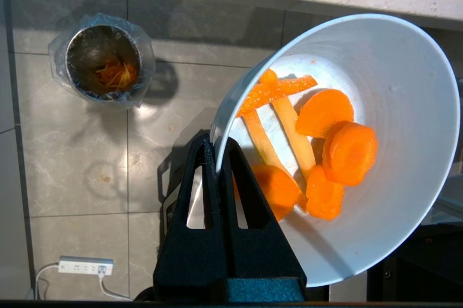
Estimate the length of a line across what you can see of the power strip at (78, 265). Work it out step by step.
Real size ≈ 21.0 cm
Edges: (58, 264), (112, 267)
Apparent size = √((112 - 58)² + (267 - 264)²) = 54 px
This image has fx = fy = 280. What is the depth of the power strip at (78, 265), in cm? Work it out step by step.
Distance = focal length × real size / apparent size = 280 × 21.0 / 54 = 108.9 cm
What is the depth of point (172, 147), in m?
1.10
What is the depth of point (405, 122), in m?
0.13
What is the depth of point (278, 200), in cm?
13.4
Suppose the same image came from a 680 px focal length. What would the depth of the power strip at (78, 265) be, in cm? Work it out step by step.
Distance = focal length × real size / apparent size = 680 × 21.0 / 54 = 264.4 cm
